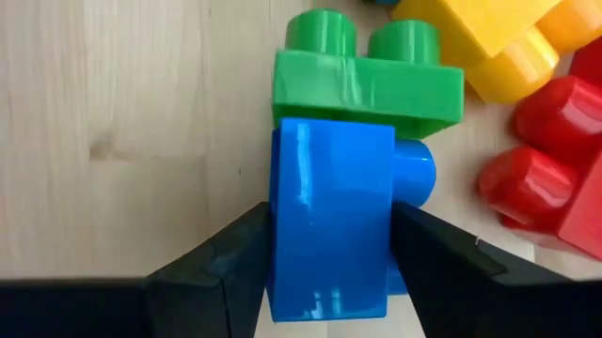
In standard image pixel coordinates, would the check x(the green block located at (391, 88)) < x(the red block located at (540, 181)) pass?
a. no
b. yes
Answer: b. yes
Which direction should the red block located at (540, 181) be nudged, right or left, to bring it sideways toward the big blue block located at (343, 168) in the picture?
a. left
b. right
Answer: a. left
